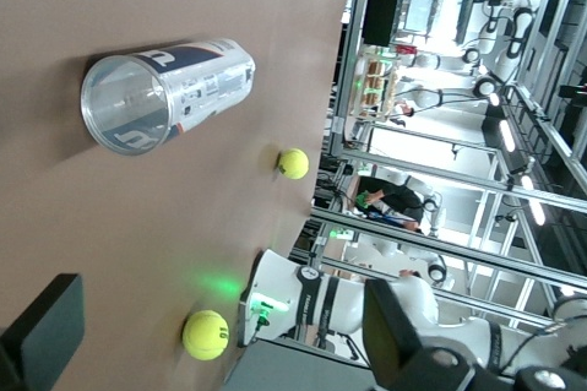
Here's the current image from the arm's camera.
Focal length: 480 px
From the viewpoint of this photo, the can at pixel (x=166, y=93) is 34cm away.
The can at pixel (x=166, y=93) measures 7cm across.
